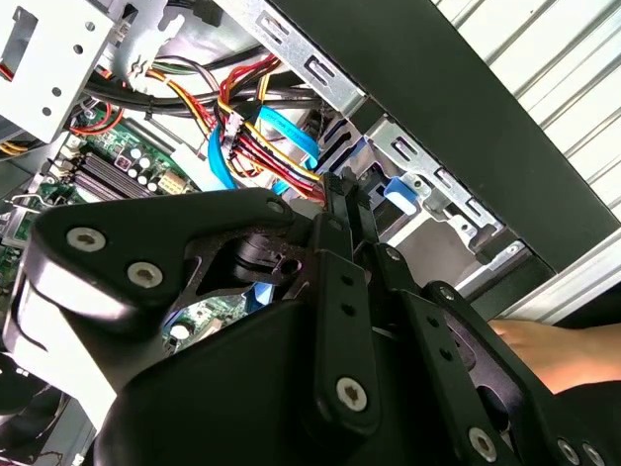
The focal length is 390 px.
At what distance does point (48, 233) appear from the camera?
0.221 ft

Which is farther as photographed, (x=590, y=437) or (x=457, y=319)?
(x=457, y=319)

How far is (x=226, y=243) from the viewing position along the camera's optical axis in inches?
4.27

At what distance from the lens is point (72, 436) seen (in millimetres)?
351

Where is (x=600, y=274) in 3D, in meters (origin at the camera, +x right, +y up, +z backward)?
(0.310, -0.044, -0.413)

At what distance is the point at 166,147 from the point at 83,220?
10.60 inches

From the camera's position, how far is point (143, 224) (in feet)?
0.267

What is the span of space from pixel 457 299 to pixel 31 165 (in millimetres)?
363

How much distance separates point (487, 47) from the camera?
299 millimetres

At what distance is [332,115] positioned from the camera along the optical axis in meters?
0.284

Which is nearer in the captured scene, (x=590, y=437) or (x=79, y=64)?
(x=590, y=437)

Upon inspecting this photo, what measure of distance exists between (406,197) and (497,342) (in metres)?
0.087

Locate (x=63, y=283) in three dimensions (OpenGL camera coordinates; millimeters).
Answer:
(-41, -8, -65)

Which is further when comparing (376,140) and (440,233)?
(440,233)

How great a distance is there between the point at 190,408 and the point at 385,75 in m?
0.129

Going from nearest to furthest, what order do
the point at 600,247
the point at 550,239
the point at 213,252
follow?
the point at 213,252 < the point at 550,239 < the point at 600,247

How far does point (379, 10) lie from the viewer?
0.133 m

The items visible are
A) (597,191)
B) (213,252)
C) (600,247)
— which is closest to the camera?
(213,252)

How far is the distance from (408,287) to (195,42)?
26.1 cm

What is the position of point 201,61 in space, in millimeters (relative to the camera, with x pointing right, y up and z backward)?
(-83, 131, -296)

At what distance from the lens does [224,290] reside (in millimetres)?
107

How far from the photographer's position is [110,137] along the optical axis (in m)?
0.311

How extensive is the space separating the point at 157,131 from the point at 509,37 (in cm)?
28.7
